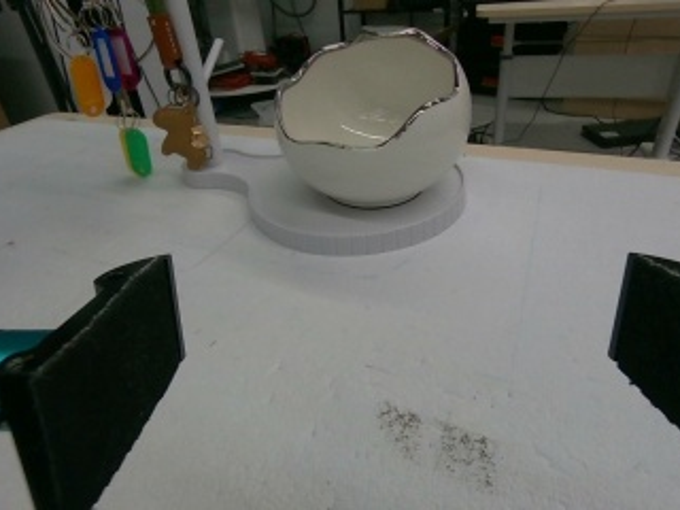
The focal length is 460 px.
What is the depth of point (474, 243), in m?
0.30
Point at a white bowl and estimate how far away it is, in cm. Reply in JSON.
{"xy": [372, 117], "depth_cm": 36.3}
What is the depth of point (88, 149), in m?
0.51
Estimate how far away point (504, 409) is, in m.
0.20
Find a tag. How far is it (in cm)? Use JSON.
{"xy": [132, 137], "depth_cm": 41.5}
